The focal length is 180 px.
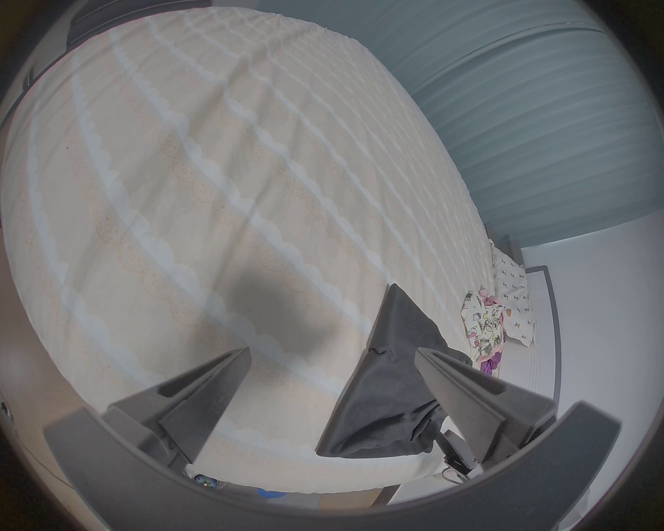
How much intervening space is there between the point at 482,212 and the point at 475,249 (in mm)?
1041

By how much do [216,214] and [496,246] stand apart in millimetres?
1884

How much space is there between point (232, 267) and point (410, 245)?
10.71 inches

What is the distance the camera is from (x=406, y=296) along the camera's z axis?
0.231m

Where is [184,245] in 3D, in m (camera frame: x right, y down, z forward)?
(-0.109, -0.015, 0.110)

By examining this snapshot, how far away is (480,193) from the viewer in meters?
1.177

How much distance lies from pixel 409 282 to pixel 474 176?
1.511 m

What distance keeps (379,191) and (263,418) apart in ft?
1.046

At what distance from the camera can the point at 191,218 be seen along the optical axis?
115mm

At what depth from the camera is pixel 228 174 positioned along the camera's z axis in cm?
13.6

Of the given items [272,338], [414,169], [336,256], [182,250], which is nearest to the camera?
[182,250]

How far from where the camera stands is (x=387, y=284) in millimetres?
239

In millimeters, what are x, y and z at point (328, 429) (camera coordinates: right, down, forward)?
(-4, 170, 146)

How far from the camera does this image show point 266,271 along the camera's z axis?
0.480ft

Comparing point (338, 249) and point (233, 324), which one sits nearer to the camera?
point (233, 324)

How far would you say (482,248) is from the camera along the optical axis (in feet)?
2.670

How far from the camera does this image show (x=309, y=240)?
0.177 m

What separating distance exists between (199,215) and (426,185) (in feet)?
1.635

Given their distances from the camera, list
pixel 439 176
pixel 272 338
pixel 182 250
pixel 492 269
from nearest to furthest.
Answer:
pixel 182 250 → pixel 272 338 → pixel 439 176 → pixel 492 269

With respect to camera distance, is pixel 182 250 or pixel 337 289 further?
pixel 337 289

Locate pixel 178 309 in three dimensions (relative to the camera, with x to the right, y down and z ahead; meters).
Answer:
(-0.108, 0.031, 0.101)

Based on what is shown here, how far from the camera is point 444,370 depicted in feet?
0.216

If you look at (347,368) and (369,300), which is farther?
(369,300)
